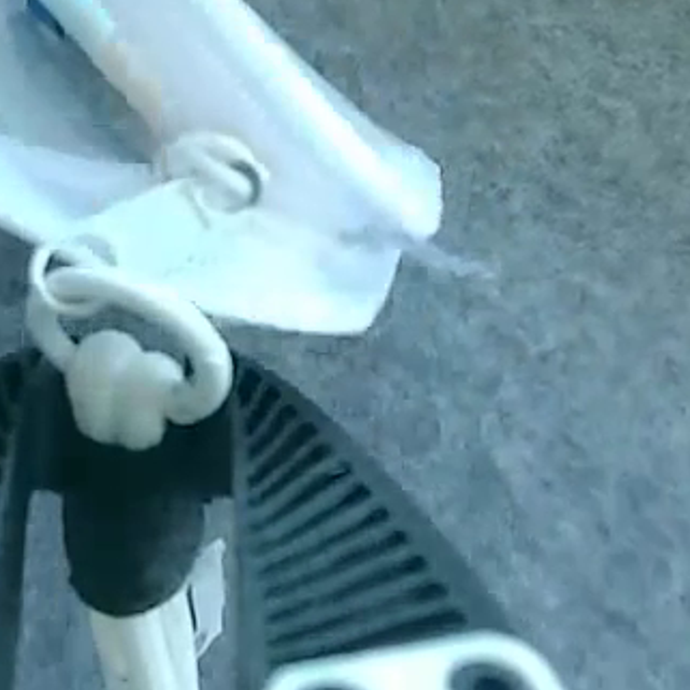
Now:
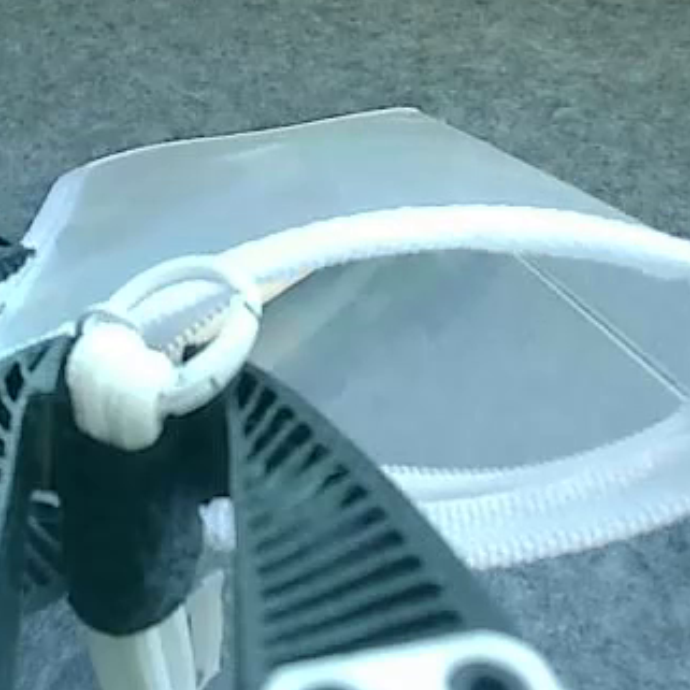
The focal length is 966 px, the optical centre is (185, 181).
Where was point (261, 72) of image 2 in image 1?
[685, 98]
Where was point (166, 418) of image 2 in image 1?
moved
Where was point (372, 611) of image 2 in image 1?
on the gripper
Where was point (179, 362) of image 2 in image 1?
moved
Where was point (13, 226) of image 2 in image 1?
hidden
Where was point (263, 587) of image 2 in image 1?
on the gripper
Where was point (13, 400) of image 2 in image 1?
on the gripper
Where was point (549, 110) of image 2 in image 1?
out of view
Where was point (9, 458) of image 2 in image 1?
on the gripper
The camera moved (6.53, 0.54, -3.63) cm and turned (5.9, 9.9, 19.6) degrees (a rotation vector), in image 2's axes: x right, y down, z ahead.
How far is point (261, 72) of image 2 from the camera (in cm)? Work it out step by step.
In image 1: (685, 98)
Lens distortion: small
Without the rotation = (685, 98) rotated by (-5.9, -9.9, -19.6) degrees = (453, 75)
Shift in x = 453 - 261 = 192 px
Pixels from centre = 453 - 185 = 268 px
Depth = (focal length × move right - pixels from centre × move ahead) / shift = (966 × 6.53 - 268 × (-3.63)) / 192 = (6307.98 - (-972.84)) / 192 = 7280.82 / 192 = 37.9 cm
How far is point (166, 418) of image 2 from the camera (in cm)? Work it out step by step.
In image 1: it moved, so can't triangulate
Estimated depth ≈ 11.3 cm
